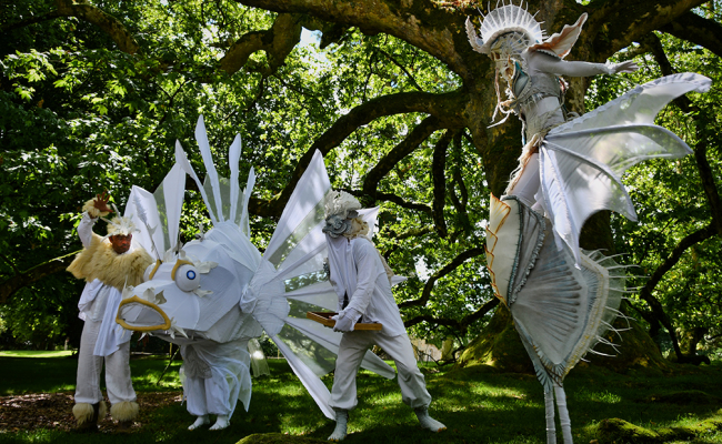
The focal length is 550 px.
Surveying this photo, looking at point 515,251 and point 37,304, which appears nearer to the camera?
point 515,251

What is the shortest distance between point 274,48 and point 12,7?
4.80 meters

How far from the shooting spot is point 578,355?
3121mm

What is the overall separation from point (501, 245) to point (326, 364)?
2935 mm

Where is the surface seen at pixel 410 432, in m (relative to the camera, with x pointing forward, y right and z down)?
(4.49, 0.41, 1.73)

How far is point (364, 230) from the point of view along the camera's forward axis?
201 inches

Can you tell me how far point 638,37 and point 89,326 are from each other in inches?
330

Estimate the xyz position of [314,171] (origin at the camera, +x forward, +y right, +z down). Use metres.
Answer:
(5.74, -0.48, -0.53)

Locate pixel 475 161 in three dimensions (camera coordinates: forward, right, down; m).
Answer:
(14.09, 2.96, -1.56)

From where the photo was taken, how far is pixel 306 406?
21.2ft

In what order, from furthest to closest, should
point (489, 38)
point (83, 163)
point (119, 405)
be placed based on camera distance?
point (83, 163) → point (119, 405) → point (489, 38)

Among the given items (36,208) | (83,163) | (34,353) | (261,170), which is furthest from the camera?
(34,353)

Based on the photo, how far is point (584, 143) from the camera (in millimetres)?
3336

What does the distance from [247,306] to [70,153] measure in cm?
484

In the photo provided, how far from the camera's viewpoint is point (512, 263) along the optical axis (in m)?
3.33

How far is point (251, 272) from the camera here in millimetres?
5445

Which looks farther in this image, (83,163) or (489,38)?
(83,163)

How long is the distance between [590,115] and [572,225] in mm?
832

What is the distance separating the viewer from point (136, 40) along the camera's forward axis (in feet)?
34.7

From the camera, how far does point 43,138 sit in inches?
337

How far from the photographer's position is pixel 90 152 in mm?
8156

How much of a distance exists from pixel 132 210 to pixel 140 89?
376 cm

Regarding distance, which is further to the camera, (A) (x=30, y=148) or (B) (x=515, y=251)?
(A) (x=30, y=148)
